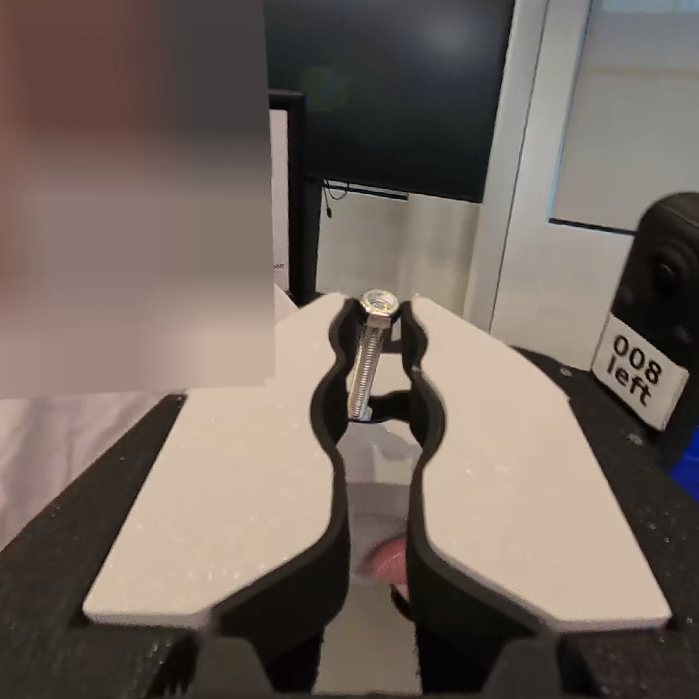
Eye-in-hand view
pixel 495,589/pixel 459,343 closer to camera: pixel 495,589
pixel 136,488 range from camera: 0.079 m
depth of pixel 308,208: 1.979 m
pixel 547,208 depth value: 2.767 m
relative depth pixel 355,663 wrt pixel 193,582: 0.298 m
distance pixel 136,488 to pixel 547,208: 2.957 m
